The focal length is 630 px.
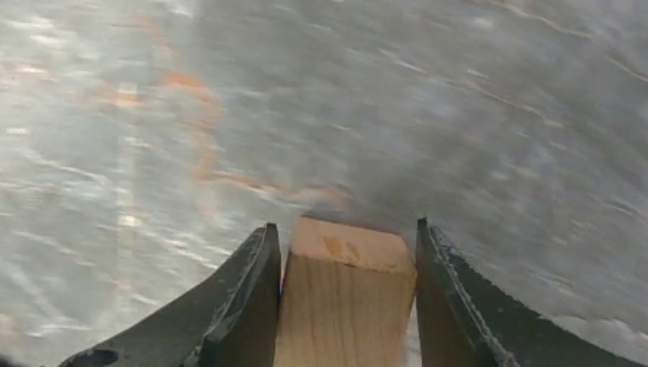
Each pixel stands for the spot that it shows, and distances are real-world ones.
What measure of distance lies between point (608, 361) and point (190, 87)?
122 mm

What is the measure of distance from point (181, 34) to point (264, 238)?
62mm

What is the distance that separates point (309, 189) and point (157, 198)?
0.04 m

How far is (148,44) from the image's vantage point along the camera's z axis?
0.16 meters

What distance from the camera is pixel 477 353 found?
7.5 centimetres

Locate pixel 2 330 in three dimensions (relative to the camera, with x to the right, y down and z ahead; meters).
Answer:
(-0.088, 0.040, 0.176)

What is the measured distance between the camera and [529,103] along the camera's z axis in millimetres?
163

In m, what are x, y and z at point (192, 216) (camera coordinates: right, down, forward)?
(-0.035, 0.009, 0.170)

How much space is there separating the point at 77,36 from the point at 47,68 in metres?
0.01

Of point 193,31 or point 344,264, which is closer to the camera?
point 344,264

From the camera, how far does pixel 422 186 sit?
0.17 metres

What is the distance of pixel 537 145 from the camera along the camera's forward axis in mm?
165

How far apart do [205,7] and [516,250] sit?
105 mm

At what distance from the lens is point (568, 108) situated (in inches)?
6.44

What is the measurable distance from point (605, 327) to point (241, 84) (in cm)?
12.2

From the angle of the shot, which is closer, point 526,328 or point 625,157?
point 526,328

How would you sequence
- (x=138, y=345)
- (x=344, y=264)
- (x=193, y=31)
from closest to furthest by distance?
(x=138, y=345)
(x=344, y=264)
(x=193, y=31)

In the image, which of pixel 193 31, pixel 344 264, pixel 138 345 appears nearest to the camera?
pixel 138 345

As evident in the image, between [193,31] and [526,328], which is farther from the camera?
[193,31]

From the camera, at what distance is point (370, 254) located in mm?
149

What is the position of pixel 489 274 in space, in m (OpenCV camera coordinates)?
(0.046, 0.025, 0.172)

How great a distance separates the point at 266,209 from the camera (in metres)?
0.17

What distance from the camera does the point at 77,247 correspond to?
6.75 inches
